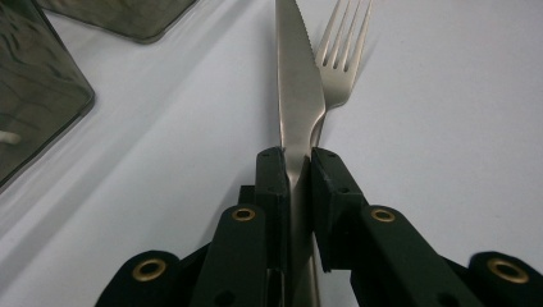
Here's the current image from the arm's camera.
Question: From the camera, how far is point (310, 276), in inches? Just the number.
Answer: 3

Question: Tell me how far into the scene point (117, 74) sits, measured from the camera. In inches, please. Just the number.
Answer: 6

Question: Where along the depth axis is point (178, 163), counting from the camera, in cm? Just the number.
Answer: 12

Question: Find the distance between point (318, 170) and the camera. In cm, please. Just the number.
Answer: 8

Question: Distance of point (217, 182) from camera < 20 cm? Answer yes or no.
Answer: Yes

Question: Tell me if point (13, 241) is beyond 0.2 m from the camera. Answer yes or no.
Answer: No

